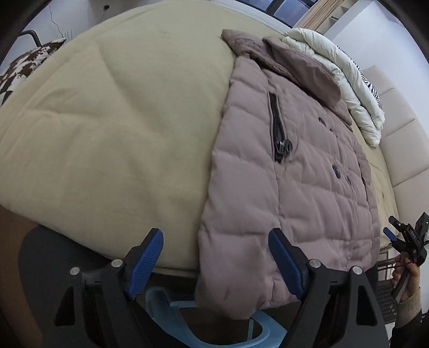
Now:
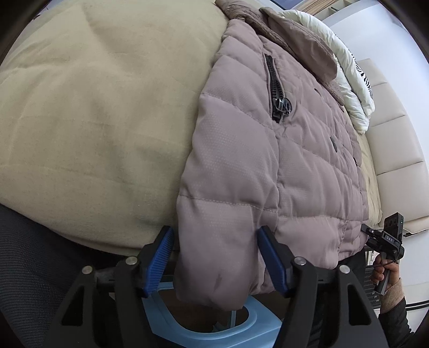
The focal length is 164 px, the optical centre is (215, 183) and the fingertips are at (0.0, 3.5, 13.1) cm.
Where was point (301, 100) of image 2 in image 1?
[303, 135]
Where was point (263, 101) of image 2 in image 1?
[266, 146]
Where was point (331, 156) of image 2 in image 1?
[332, 184]
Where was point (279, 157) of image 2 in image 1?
[279, 195]
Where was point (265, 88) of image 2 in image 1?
[268, 133]
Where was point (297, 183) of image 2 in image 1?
[295, 215]
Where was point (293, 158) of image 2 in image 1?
[292, 194]
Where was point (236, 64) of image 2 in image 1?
[241, 115]
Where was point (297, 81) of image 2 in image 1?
[299, 117]
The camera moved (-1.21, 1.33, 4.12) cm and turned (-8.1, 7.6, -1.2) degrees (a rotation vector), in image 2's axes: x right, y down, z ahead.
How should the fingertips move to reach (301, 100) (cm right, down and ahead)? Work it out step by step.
Match in image 1: (303, 135)
Lens distortion: too large to triangulate
Depth by eye ≈ 18.5 cm
Right of the camera ≈ 12.1 cm
Down from the camera ≈ -11.6 cm
Offset = (right, down, depth) - fingertips = (12.1, -11.6, 18.5) - (0.0, 3.5, 13.1) = (12.1, -15.1, 5.4) cm
Between the fingers? no
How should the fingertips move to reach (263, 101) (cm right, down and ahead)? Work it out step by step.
Match in image 1: (266, 146)
Lens distortion: too large to triangulate
Depth by eye ≈ 14.1 cm
Right of the camera ≈ 4.7 cm
Down from the camera ≈ -8.0 cm
Offset = (right, down, depth) - fingertips = (4.7, -8.0, 14.1) - (0.0, 3.5, 13.1) = (4.7, -11.5, 1.0) cm
Between the fingers? no
